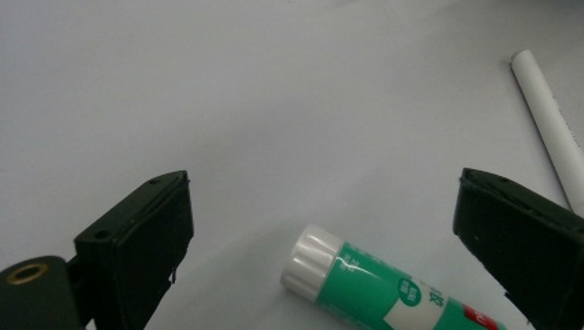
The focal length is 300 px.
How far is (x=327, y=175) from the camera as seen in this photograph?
153mm

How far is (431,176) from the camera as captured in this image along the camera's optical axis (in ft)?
0.505

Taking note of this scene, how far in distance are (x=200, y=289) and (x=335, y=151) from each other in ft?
0.305

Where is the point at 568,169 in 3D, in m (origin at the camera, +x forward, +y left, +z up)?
(0.148, -0.137, -0.002)

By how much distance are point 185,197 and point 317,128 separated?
102 millimetres

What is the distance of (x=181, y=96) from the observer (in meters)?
0.182

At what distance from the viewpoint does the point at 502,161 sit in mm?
161

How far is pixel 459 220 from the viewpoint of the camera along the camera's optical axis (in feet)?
0.295

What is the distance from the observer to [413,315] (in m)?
0.094

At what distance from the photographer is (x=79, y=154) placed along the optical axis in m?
0.156

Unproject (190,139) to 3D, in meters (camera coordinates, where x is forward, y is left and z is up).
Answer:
(0.164, 0.056, 0.014)

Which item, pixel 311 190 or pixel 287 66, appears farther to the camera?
pixel 287 66

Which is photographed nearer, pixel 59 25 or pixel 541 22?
pixel 59 25

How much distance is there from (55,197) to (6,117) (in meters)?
0.071

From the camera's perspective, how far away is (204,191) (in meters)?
0.146

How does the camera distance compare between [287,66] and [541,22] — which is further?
[541,22]

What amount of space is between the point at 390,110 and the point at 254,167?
0.090 m
